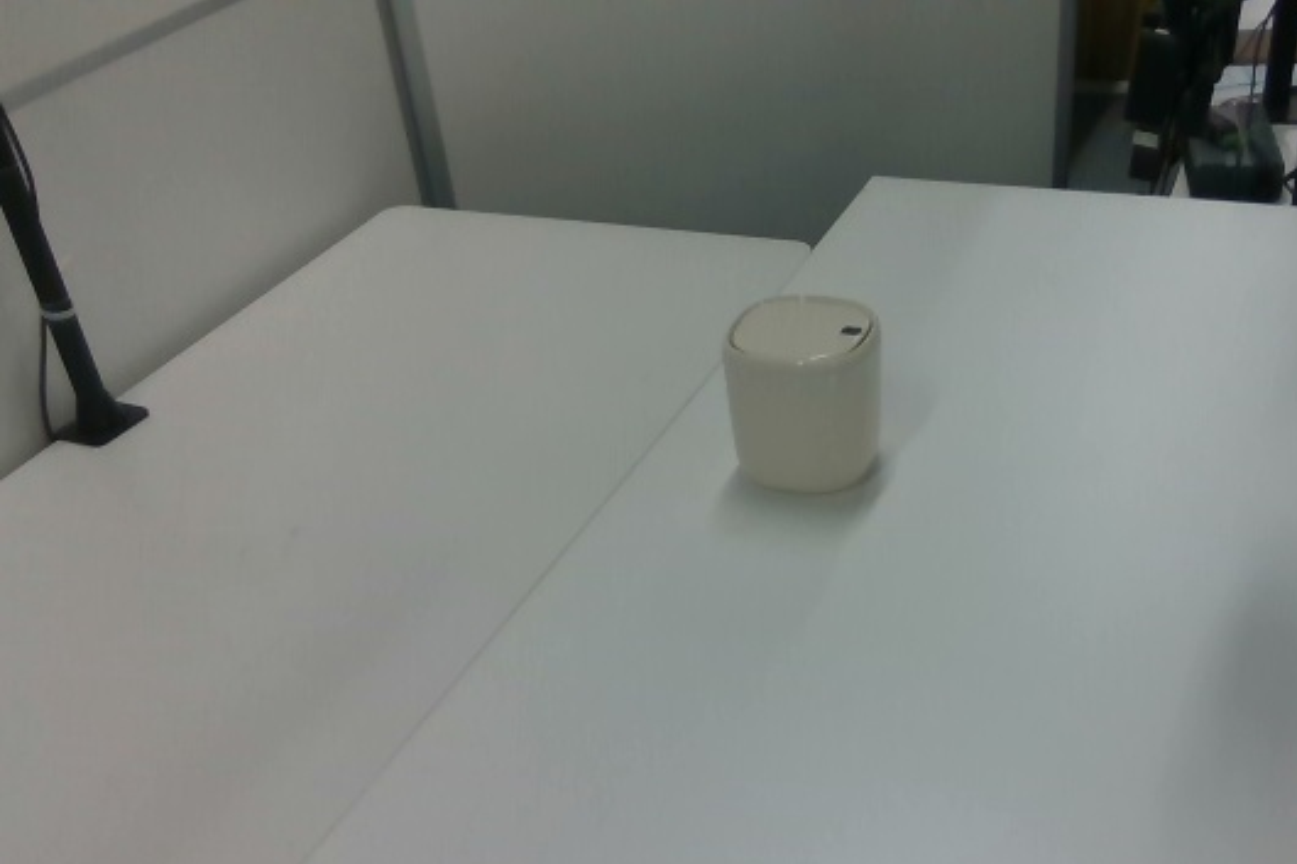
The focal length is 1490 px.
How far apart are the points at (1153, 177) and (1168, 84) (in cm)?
7.4
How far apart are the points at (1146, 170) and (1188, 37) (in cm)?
8.7
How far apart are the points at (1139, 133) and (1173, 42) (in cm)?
6.9
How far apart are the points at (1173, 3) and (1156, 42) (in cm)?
3.4
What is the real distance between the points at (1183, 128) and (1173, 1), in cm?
13.8
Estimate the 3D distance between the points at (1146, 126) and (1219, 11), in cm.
10.6
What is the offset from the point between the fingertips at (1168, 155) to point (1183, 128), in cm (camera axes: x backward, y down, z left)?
-2.9, -2.8, -1.8
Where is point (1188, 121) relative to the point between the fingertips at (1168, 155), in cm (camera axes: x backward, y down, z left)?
-2.4, -3.2, -2.0
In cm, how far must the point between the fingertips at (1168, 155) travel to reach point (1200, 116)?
4.6
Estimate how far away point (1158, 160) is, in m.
1.005
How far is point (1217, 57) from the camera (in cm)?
102.1
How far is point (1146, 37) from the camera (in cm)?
94.6
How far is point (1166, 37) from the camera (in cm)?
94.1
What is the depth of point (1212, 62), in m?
1.030
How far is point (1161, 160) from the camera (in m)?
1.004
